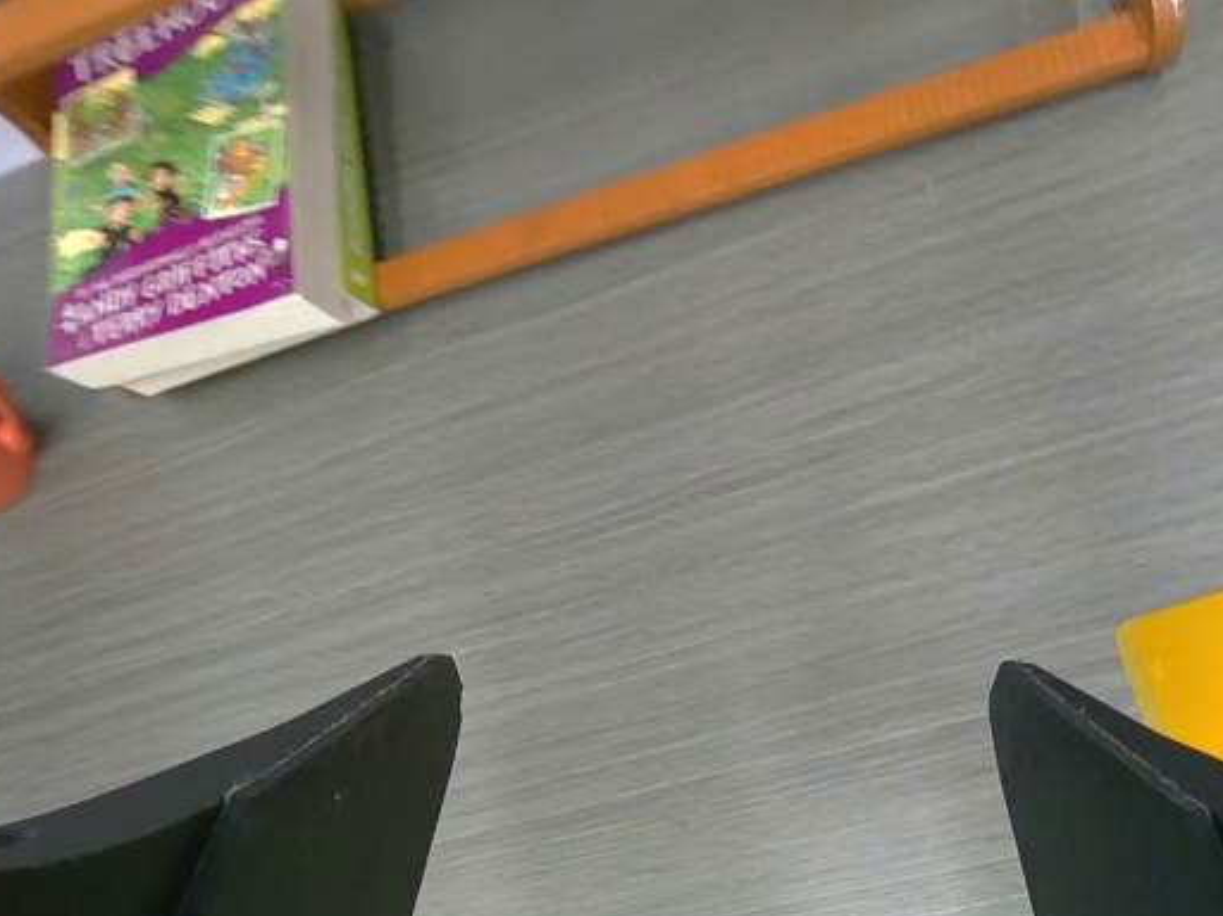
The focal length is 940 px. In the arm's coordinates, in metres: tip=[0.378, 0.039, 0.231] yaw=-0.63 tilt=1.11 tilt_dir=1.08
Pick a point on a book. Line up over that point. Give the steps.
Book: pixel (210, 234)
Where the gripper would land: (882, 734)
Offset right in the picture ≈ -0.256 m
Offset up in the picture ≈ 0.200 m
Picture right, in the arm's axes = (cos(yaw), sin(yaw)) = (cos(-0.63), sin(-0.63)) = (0.808, -0.589)
Picture up, in the arm's axes = (-sin(yaw), cos(yaw)) = (0.589, 0.808)
Move = offset right × picture right + offset up × picture up = -0.256 × (0.808, -0.589) + 0.200 × (0.589, 0.808) = (-0.089, 0.312) m
New position = tip + move = (0.378, 0.039) + (-0.089, 0.312) = (0.289, 0.351) m
Length of the move = √((-0.089)² + 0.312²) = 0.324 m
Lined up before moving (within 0.02 m)? 0.324 ≥ 0.02, so no
